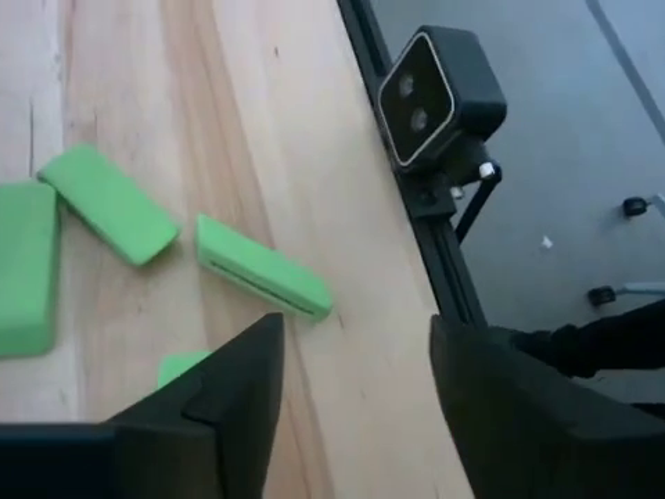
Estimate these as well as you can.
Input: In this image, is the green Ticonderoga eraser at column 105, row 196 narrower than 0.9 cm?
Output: no
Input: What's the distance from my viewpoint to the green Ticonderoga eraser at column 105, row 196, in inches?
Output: 6.5
